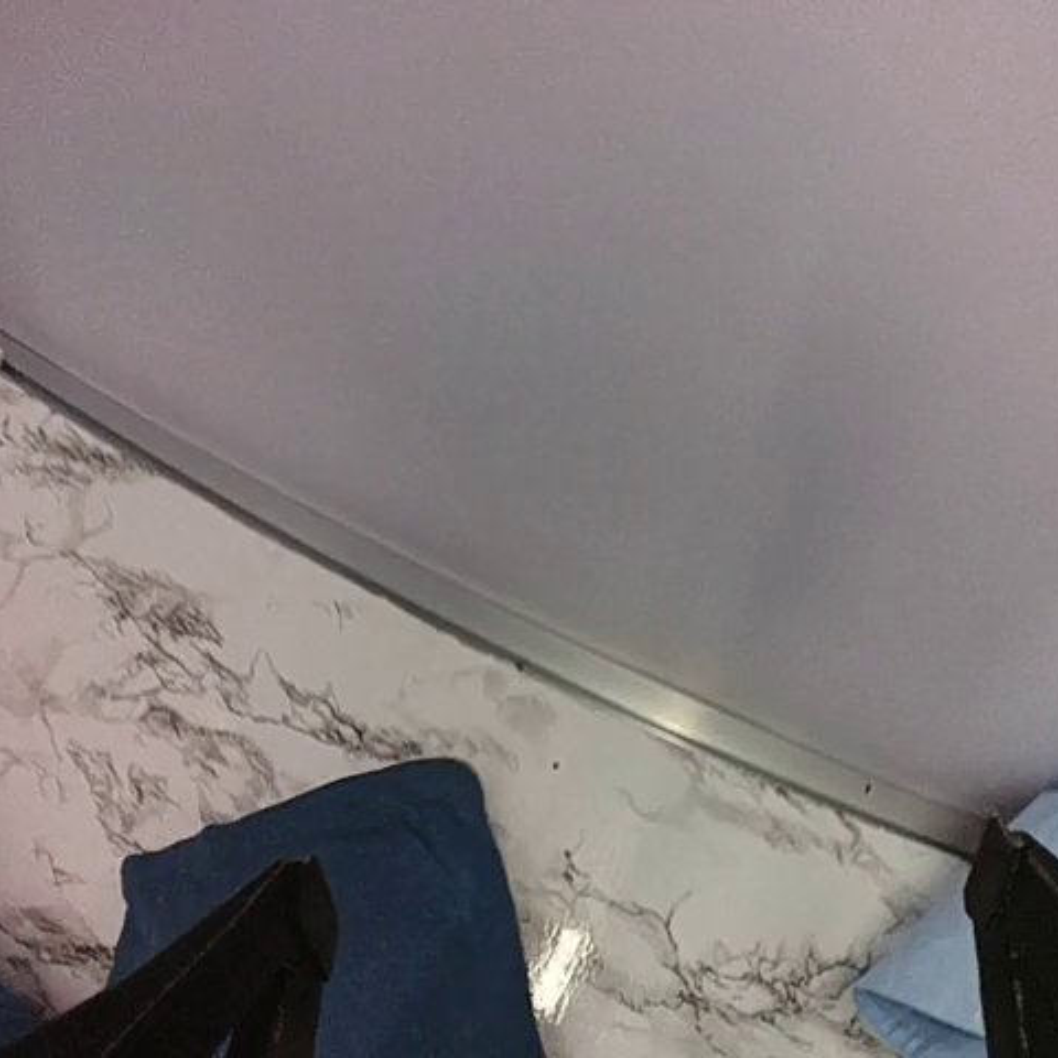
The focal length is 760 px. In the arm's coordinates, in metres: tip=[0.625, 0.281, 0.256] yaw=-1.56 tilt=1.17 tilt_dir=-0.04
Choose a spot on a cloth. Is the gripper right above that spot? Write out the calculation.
Cloth: pixel (430, 964)
Spot straight below the gripper: (565, 1017)
Error right in the image ≈ -0.054 m
Error up in the image ≈ 0.018 m
Image right, in the arm's axes = (cos(yaw), sin(yaw)) = (cos(-1.56), sin(-1.56)) = (0.011, -1.000)
Image up, in the arm's axes = (-sin(yaw), cos(yaw)) = (1.000, 0.011)
Move = error right * image right + error up * image up = -0.054 * (0.011, -1.000) + 0.018 * (1.000, 0.011) = (0.017, 0.054) m
New position = tip + move = (0.625, 0.281) + (0.017, 0.054) = (0.642, 0.335) m
Distance to move = sqrt(0.017^2 + 0.054^2) = 0.057 m
Lined up (within 0.02 m)? 0.057 >= 0.02, so no
